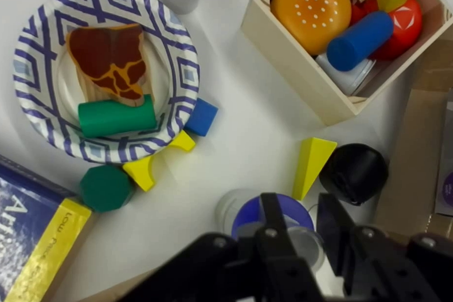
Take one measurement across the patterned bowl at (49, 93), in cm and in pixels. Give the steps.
Real span ≈ 14.7 cm
Edges: (14, 81), (198, 81)
Apparent span = 198 - 14 = 184 px
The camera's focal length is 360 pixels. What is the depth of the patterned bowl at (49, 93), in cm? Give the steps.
Depth = focal length × real span / apparent span = 360 × 14.7 / 184 = 28.8 cm
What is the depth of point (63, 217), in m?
0.28
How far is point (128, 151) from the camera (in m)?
0.30
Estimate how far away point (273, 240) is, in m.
0.12
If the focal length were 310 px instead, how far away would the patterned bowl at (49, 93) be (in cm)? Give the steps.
Depth = focal length × real span / apparent span = 310 × 14.7 / 184 = 24.8 cm
